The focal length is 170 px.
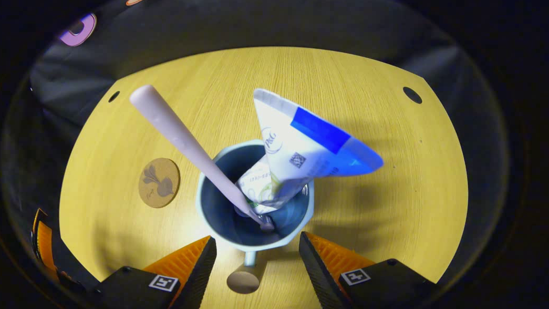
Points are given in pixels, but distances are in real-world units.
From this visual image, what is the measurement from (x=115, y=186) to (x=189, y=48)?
439mm

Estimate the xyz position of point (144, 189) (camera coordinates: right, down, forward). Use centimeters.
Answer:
(-20.1, 6.0, 20.0)

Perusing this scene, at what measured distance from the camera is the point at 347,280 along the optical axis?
56 mm

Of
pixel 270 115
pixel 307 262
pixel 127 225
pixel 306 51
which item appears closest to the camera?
pixel 270 115

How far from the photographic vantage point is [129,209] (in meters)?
0.19

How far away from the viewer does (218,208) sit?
0.12 m

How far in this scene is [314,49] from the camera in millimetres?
349

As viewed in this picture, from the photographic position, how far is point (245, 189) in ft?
0.35

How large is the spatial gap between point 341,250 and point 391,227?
0.435 ft

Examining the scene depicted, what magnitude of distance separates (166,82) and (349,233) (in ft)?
1.64

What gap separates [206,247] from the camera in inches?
4.08

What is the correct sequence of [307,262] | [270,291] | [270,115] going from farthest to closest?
[270,291] > [307,262] > [270,115]

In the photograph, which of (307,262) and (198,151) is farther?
(307,262)

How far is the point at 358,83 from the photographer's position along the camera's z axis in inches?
11.11

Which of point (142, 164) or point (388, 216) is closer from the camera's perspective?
point (388, 216)

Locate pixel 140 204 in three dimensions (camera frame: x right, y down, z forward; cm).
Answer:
(-21.0, 8.6, 19.3)

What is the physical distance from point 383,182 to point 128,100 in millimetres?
602

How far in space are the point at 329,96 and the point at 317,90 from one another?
0.03 meters

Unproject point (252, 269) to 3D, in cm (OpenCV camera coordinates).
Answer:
(-1.2, 8.6, 8.6)

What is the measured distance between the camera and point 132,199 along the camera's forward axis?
0.640 ft

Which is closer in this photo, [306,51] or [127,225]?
[127,225]

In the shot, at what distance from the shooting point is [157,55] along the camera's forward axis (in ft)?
1.07

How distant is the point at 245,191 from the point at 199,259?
0.210ft
